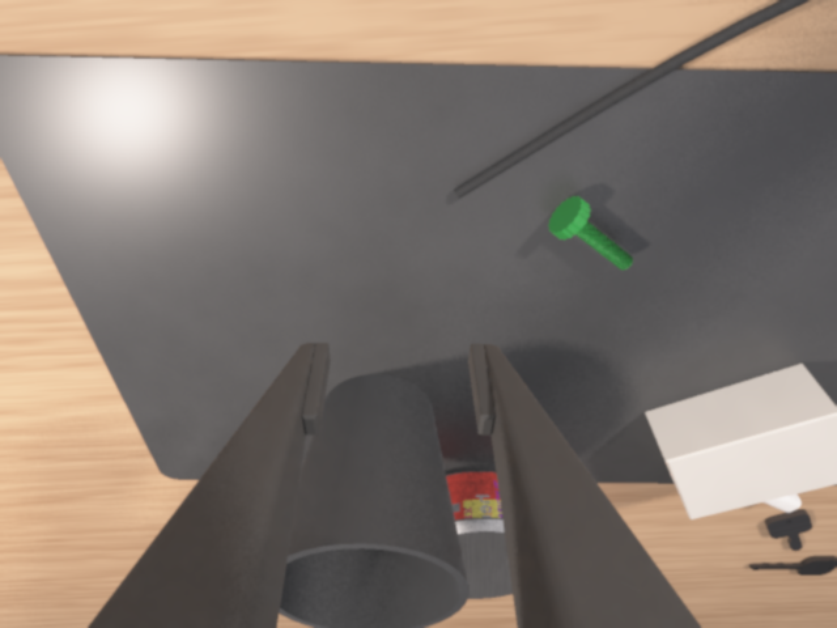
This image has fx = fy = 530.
What's the spacing between the jaw tips and the key near (789, 526)?
[1] 157 millimetres
[2] 507 millimetres
[3] 343 millimetres
[4] 232 millimetres
Answer: 3
In this picture, the key near (802, 567) is left of the gripper or right?
[1] right
[2] left
Answer: 1
What direction, left or right, puts the gripper in line with the bolt?
[1] right
[2] left
Answer: 1
Must the jaws be moved left so they line up with the box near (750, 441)?
[1] No
[2] Yes
Answer: 1
What is the projected distance from the fingertips to the bolt along the approach direction?
[1] 84 millimetres
[2] 46 millimetres
Answer: 1
Lateral shift needed to align the end effector with the cup? Measure in millimetres.
Answer: Left: 11 millimetres.
Which way to the spot at (89, 527) from the tool tip, left or right?
[1] left
[2] right
Answer: 1
